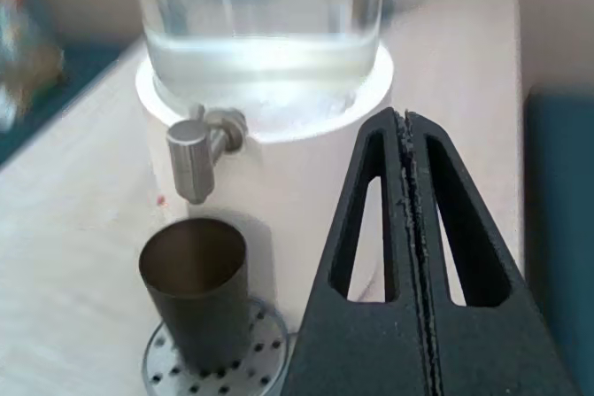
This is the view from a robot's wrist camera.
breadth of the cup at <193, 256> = 7 cm
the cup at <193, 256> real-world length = 12 cm
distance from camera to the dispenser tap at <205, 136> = 35 cm
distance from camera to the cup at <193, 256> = 44 cm
